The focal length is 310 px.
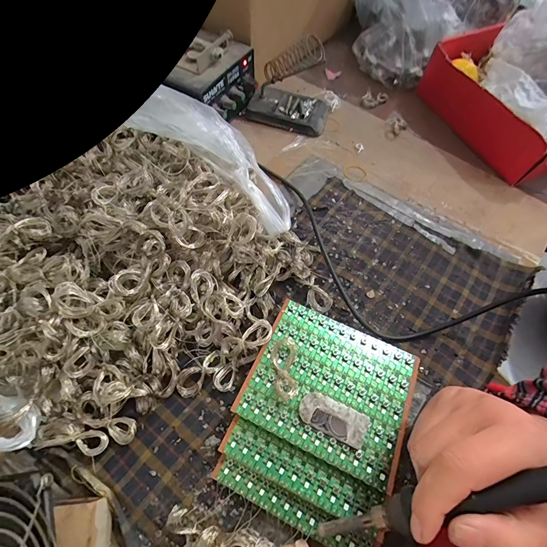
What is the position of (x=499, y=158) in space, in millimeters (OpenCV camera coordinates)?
(287, -146, 398)

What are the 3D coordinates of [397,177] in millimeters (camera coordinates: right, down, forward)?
(159, -123, 403)

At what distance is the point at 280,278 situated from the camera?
32.1 centimetres

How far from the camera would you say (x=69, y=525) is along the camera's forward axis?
7.74 inches

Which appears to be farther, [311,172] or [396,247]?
[311,172]

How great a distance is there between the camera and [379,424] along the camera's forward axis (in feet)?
0.79

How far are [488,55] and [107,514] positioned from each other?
0.68 m

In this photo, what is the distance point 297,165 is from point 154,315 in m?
0.27

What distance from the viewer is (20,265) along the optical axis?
0.827 feet

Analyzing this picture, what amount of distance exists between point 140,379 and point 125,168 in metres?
0.19

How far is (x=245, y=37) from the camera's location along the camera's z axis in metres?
0.40

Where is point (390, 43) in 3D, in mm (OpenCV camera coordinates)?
(182, -356, 488)

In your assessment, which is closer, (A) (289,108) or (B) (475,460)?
(B) (475,460)

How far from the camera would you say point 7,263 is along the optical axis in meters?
0.25

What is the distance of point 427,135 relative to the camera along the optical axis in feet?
1.45

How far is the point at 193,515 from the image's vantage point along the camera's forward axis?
0.23 m

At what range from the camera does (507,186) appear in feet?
1.31

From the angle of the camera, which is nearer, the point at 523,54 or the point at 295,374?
the point at 295,374

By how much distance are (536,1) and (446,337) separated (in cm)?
50.4

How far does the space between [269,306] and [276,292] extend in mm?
25

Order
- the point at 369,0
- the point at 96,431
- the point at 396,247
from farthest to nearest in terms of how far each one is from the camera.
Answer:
the point at 369,0 > the point at 396,247 > the point at 96,431

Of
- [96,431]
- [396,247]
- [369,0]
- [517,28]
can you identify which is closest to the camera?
[96,431]

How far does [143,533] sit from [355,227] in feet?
1.09
